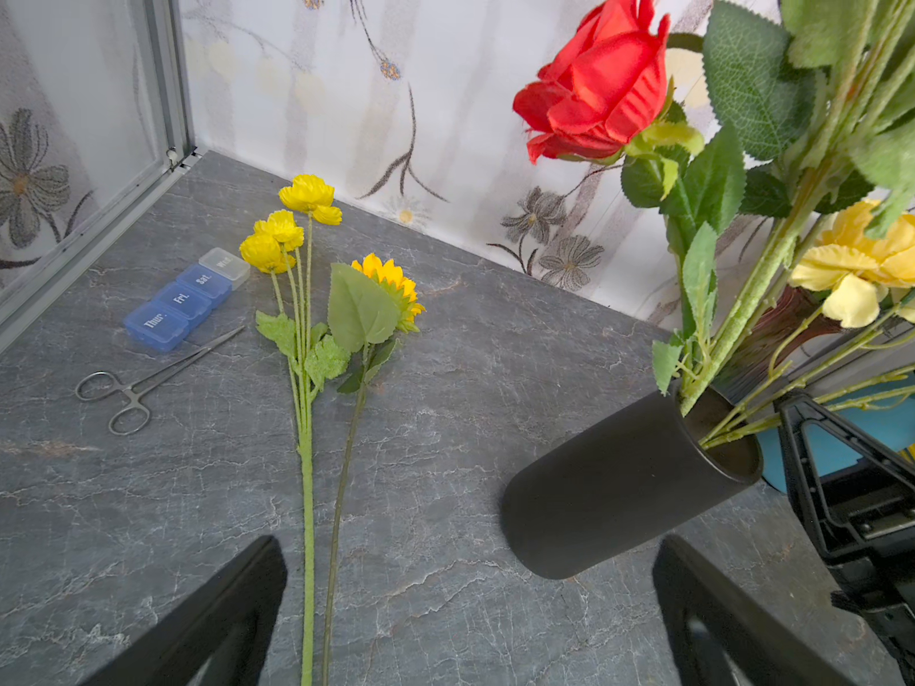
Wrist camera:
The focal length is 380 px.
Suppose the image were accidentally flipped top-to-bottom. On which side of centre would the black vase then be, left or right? right
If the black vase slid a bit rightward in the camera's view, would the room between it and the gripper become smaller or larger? larger
